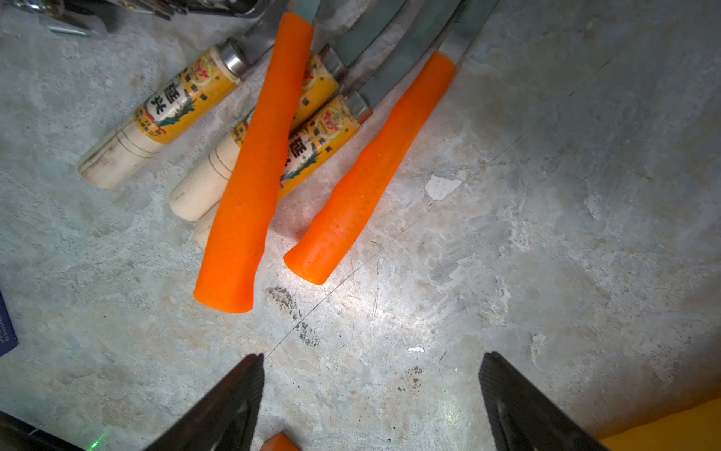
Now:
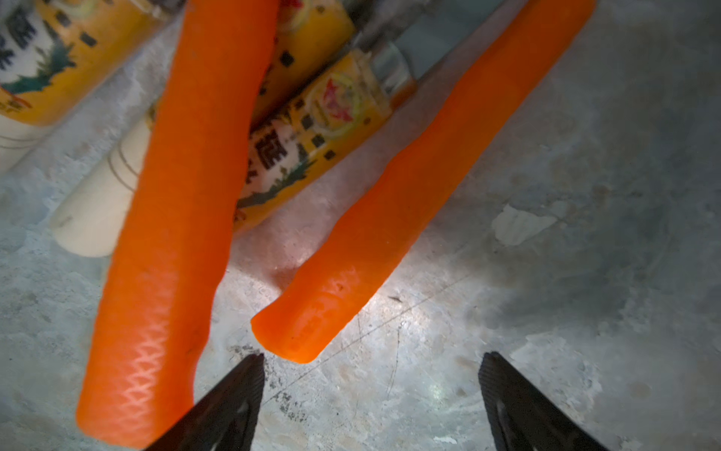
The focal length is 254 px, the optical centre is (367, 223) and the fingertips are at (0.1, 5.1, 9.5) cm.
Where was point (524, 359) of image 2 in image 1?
[458, 278]
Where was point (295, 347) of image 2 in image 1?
[311, 269]
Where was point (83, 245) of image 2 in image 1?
[185, 212]
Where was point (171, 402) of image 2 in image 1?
[243, 295]
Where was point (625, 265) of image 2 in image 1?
[506, 207]
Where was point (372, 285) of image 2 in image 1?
[357, 226]
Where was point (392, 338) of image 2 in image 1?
[374, 271]
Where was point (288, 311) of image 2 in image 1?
[306, 245]
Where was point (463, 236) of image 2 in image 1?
[410, 196]
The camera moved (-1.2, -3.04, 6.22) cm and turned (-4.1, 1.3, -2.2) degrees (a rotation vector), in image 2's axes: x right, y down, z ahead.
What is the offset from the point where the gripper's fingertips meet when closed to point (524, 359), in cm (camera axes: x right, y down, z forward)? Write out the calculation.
Match in image 1: (458, 278)
Lens distortion: small
Without the rotation = (458, 278) rotated by (4.1, -1.3, 2.2) degrees = (449, 262)
Shift in y = 262 − 359 = -97 px
Pixels from centre = 262 − 223 = 39 px
Depth = (focal length × move down − pixels from centre × move ahead) ÷ shift = (254 × (-3.04) − 39 × 6.22) ÷ (-97) = (-772.16 − 242.58) ÷ (-97) = -1014.74 ÷ (-97) = 10.5 cm
Right of the camera ≈ 6.5 cm
Down from the camera ≈ 5.3 cm
Offset = (right, down, depth) − fingertips = (6.5, 5.3, 10.5) − (0.1, 5.1, 9.5) = (6.4, 0.2, 1.0) cm
Between the fingers? no
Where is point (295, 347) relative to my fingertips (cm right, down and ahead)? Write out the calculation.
Match in image 1: (311, 269)
Lens distortion: small
Without the rotation = (311, 269) rotated by (4.1, -1.3, 2.2) degrees = (304, 248)
Shift in y = 248 − 347 = -99 px
Pixels from centre = 248 − 223 = 25 px
Depth = (focal length × move down − pixels from centre × move ahead) ÷ shift = (254 × (-3.04) − 25 × 6.22) ÷ (-99) = (-772.16 − 155.5) ÷ (-99) = -927.66 ÷ (-99) = 9.4 cm
Right of the camera ≈ -2.7 cm
Down from the camera ≈ 4.3 cm
Offset = (right, down, depth) − fingertips = (-2.7, 4.3, 9.4) − (0.1, 5.1, 9.5) = (-2.8, -0.8, -0.1) cm
Between the fingers? maybe
